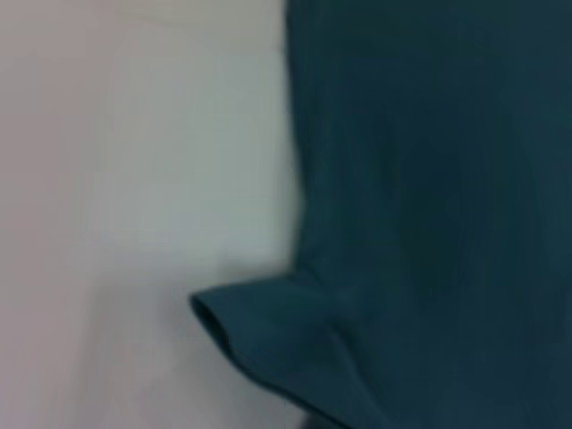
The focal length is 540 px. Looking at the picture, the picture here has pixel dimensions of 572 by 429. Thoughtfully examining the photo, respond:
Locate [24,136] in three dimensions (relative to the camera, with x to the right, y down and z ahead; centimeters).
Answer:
(-13.1, -4.2, 28.2)

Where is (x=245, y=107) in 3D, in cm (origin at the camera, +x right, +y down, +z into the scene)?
(-2.1, -6.8, 33.5)

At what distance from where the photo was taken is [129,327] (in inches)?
10.21

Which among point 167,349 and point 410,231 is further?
point 410,231

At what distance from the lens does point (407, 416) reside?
28.6cm

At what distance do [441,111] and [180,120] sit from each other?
0.187 metres

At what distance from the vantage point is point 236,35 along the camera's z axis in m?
0.357

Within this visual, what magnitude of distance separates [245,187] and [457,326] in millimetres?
146

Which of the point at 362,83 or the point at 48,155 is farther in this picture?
the point at 362,83

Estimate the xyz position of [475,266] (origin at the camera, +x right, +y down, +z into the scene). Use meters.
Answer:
(0.121, 0.030, 0.339)

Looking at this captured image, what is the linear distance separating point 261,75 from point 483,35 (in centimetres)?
20.3

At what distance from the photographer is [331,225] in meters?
0.317

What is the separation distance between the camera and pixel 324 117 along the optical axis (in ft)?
1.147

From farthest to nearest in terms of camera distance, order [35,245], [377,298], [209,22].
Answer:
[209,22]
[377,298]
[35,245]

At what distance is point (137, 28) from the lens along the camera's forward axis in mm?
334

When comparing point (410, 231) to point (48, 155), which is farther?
point (410, 231)

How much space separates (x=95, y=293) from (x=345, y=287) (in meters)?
0.131

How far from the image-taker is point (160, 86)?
32.2 cm

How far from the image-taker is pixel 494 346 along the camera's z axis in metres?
0.319

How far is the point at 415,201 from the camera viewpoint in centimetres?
34.6

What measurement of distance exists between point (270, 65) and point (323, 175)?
0.084 m

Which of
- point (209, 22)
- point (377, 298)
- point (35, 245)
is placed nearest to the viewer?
point (35, 245)

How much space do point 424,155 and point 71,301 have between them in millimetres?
236
